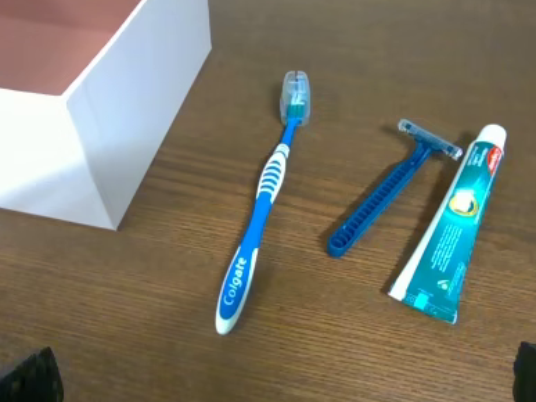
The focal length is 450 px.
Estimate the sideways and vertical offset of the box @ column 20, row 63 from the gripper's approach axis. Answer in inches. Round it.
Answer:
Move the gripper 8in left and 1in up.
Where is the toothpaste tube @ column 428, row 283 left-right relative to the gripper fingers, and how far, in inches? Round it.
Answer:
That's 3in right.
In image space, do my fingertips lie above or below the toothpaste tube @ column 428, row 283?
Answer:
In the picture, the fingertips are below the toothpaste tube @ column 428, row 283.
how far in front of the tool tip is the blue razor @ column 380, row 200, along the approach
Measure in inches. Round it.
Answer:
7in or so.
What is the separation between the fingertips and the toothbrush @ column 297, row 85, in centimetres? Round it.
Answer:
Around 24cm to the toothbrush @ column 297, row 85.
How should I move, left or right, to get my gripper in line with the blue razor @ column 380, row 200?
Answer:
Right, as far as I can tell.
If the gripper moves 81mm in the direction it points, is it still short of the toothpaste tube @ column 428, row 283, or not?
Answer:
yes
